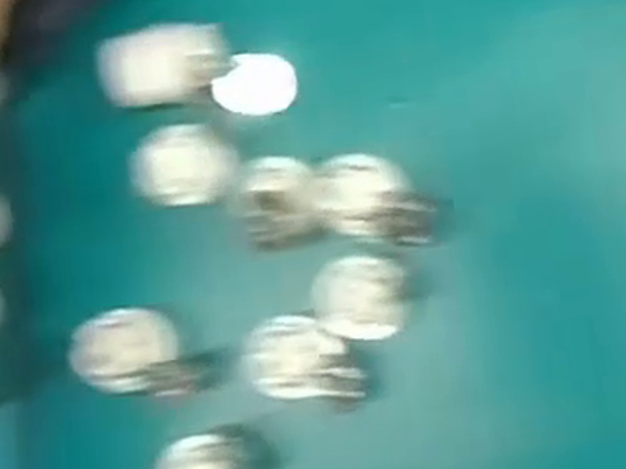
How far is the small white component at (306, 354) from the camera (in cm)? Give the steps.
Endpoints: (241, 361), (367, 369)
True span ≈ 3.3 cm
Span in the image = √((367 - 241)² + (369 - 361)²) = 126 px
Focal length ≈ 1170 px
Distance = focal length × true span / span in the image = 1170 × 3.3 / 126 = 30.6 cm
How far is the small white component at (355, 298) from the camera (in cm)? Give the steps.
Endpoints: (311, 298), (410, 298)
True span ≈ 2.6 cm
Span in the image = 410 - 311 = 99 px
Distance = focal length × true span / span in the image = 1170 × 2.6 / 99 = 30.7 cm
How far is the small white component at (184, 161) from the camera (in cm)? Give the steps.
Endpoints: (130, 162), (240, 162)
True span ≈ 2.9 cm
Span in the image = 240 - 130 = 110 px
Distance = focal length × true span / span in the image = 1170 × 2.9 / 110 = 30.8 cm
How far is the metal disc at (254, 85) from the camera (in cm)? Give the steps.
Endpoints: (210, 85), (299, 85)
True span ≈ 2.5 cm
Span in the image = 299 - 210 = 89 px
Distance = focal length × true span / span in the image = 1170 × 2.5 / 89 = 32.9 cm
